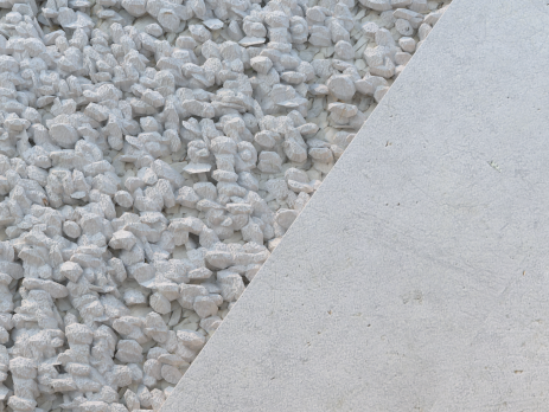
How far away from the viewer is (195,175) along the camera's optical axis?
2.13 meters

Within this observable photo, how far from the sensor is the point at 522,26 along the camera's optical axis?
2322 mm

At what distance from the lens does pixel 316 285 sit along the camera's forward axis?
1.98 m

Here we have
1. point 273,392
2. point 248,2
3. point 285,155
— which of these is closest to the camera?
point 273,392

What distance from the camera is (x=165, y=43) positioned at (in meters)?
2.23

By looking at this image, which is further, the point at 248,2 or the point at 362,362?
the point at 248,2

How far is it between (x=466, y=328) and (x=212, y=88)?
72 centimetres

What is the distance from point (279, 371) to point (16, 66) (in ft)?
2.78

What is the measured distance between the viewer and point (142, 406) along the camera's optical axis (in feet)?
6.18

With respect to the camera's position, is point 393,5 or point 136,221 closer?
point 136,221

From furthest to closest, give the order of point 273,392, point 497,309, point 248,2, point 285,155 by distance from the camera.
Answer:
point 248,2
point 285,155
point 497,309
point 273,392

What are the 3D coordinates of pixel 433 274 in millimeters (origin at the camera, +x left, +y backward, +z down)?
(-297, -2023, 131)

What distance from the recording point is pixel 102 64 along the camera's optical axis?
7.18 feet

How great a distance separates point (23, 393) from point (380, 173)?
32.2 inches

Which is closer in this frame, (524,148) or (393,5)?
(524,148)

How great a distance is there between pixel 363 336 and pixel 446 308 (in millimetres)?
168

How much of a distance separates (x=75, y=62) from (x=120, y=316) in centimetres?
57

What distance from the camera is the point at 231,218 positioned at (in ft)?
6.78

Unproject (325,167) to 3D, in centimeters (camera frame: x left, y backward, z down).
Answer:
(-10, -217, -8)

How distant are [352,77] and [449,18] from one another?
0.83 ft

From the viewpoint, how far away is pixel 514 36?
2307mm

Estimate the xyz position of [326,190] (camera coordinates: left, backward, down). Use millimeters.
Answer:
(-100, -2085, -29)

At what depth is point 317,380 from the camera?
189 centimetres
